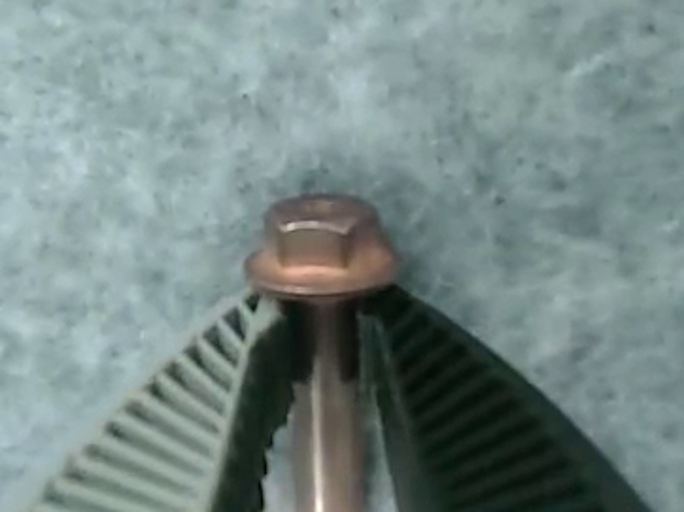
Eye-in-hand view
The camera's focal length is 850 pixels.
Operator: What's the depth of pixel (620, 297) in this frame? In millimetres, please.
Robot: 121 millimetres
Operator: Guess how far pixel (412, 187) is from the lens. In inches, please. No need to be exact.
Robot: 5 inches
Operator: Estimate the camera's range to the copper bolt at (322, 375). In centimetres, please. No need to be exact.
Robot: 12 centimetres
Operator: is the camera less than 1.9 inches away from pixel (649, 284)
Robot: Nope
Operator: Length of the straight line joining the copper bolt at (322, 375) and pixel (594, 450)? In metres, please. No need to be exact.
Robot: 0.04 metres
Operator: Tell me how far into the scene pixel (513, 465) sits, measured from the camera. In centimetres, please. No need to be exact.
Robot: 9 centimetres
